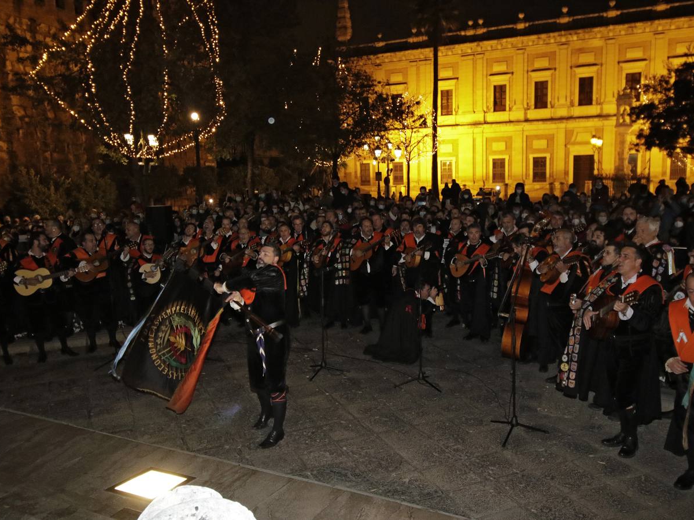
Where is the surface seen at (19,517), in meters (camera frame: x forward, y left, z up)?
(5.02, 2.87, -2.26)

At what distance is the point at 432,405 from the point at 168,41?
76.2 ft

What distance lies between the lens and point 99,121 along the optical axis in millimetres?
24703

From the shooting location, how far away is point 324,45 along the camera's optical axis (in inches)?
1256

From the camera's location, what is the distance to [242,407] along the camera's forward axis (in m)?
7.38

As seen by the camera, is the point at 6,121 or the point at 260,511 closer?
the point at 260,511

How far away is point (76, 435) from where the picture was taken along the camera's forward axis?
6.65 meters

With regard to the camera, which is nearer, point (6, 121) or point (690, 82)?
point (690, 82)

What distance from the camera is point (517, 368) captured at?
28.0 feet

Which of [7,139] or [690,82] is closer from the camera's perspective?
[690,82]

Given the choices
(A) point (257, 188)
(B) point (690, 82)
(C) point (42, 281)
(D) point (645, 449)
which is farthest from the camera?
(A) point (257, 188)

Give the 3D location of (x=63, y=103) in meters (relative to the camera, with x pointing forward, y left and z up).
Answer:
(24.13, 11.97, 6.60)

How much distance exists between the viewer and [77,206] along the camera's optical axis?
88.4 ft

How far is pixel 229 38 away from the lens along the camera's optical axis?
29.8m

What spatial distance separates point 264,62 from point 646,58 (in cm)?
3219

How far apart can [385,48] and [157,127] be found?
108 ft

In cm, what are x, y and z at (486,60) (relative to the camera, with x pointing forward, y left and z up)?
(4894, -1203, 1722)

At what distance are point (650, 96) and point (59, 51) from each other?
36693 mm

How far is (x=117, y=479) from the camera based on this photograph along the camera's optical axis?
18.4 feet

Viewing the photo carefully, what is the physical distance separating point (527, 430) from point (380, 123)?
99.3ft

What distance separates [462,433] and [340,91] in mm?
27889

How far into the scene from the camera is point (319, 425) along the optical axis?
265 inches

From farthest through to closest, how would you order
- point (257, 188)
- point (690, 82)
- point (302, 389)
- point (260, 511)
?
point (257, 188) → point (690, 82) → point (302, 389) → point (260, 511)
